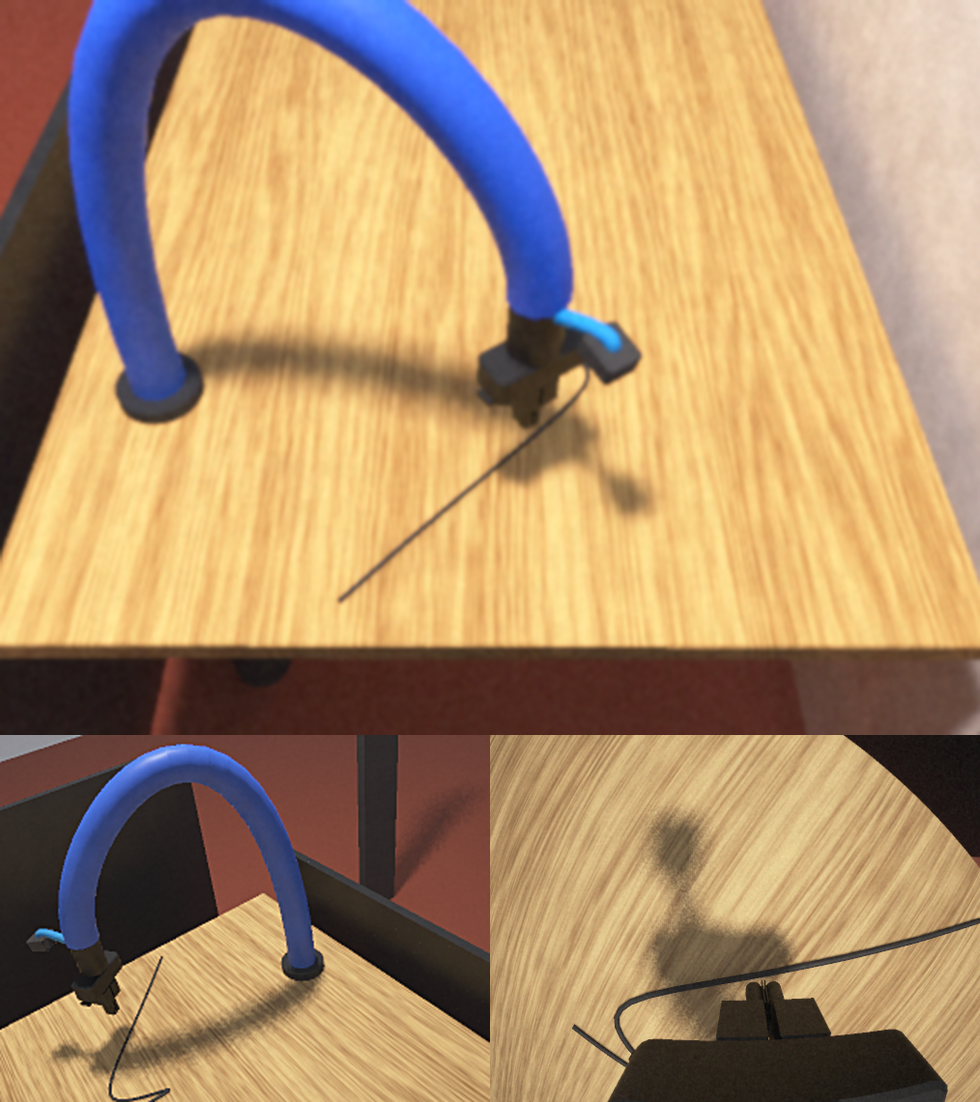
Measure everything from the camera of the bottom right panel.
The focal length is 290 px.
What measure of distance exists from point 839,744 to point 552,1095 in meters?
0.510

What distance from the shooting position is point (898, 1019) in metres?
0.246

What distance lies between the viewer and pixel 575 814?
215 mm

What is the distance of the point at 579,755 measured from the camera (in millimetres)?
204

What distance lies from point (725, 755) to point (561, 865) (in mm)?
167

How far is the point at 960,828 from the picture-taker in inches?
23.98

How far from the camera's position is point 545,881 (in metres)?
0.227

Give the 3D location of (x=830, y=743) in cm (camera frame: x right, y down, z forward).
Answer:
(7.6, -14.4, 19.9)

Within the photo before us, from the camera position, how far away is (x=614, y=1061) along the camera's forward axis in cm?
26.4

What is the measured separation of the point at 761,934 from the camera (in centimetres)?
23.2

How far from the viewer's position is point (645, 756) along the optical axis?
0.673 ft

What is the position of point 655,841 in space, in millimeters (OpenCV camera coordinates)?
(-63, -62, 219)

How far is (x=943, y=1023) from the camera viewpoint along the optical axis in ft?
0.810

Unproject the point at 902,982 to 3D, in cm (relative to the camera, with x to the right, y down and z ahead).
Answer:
(15.8, 6.0, 23.8)

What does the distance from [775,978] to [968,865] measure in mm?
219

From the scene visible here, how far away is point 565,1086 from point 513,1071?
9.4 centimetres
